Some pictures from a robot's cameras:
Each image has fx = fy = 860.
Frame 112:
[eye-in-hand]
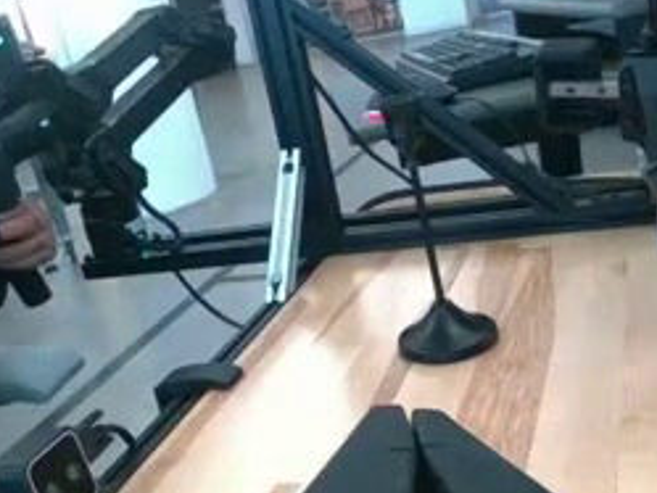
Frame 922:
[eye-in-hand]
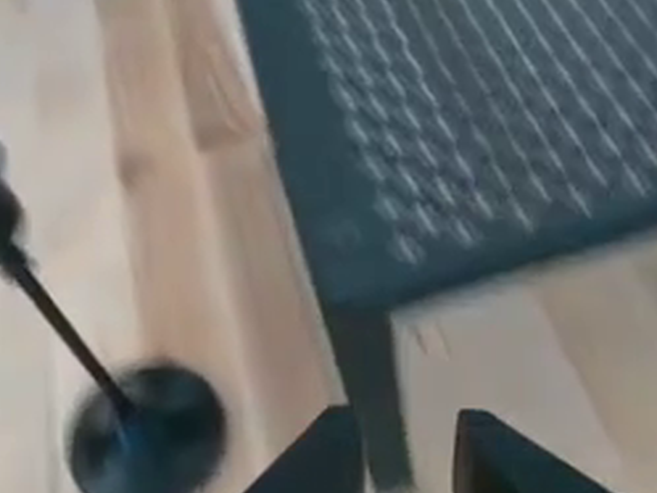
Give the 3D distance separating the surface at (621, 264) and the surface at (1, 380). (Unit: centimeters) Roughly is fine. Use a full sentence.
The estimated distance from the surface at (1, 380) to the surface at (621, 264) is 28 centimeters.
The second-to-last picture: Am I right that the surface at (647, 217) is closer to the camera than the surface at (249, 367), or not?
no
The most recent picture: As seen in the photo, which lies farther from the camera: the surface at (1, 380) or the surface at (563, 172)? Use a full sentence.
Ranking the surface at (1, 380) and the surface at (563, 172) by depth, the farther comes out as the surface at (1, 380).
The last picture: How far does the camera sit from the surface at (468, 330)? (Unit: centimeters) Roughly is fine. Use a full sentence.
In camera coordinates, the surface at (468, 330) has a depth of 36 centimeters.
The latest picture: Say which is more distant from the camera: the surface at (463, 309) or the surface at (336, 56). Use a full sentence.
From the camera's viewpoint, the farther of the surface at (463, 309) and the surface at (336, 56) is the surface at (463, 309).
